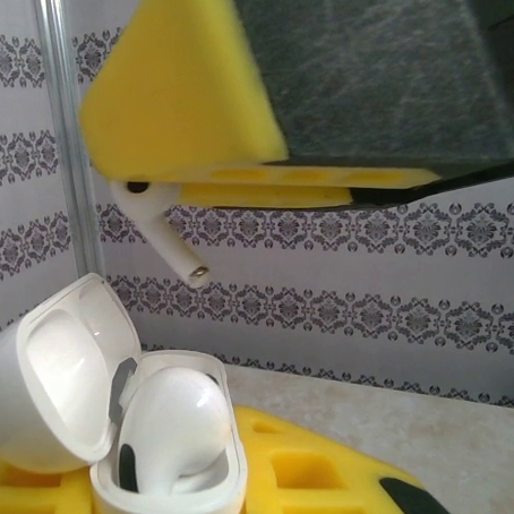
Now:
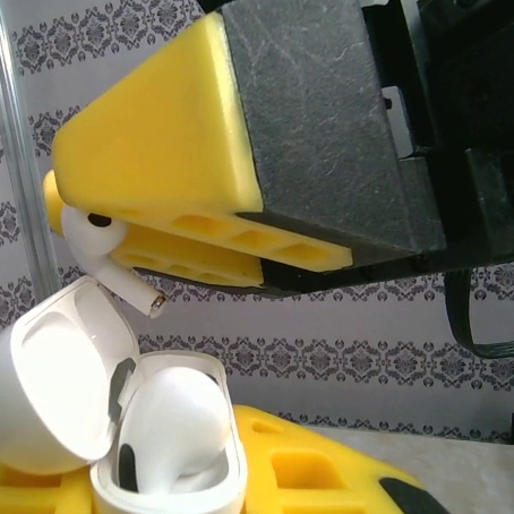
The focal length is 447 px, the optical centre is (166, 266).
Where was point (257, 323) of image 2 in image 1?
[306, 273]
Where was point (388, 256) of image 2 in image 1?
on the gripper
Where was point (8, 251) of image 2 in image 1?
[46, 183]
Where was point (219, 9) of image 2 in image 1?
out of view
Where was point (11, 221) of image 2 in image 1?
[50, 151]
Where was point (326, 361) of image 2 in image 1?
[378, 318]
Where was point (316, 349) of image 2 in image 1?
[368, 304]
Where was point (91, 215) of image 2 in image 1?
moved
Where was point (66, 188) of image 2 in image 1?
moved
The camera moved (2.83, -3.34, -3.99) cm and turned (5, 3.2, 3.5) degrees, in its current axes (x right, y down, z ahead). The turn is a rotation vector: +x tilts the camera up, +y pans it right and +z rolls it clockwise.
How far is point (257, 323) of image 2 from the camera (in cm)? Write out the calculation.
In image 1: (306, 273)
Lens distortion: small
With the camera's turn undone = (306, 273) rotated by (-5, -3.2, -3.5) degrees = (281, 304)
Parallax in x = 281 - 257 = 24 px
Pixels from centre = 281 - 166 = 115 px
Depth = (focal length * move right - pixels from centre * move ahead) / parallax = (447 * 2.83 - 115 * (-3.99)) / 24 = (1265.01 - (-458.85)) / 24 = 1723.86 / 24 = 71.8 cm
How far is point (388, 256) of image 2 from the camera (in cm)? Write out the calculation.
In image 1: it moves with the camera, so can't triangulate
Depth ~ 8.3 cm
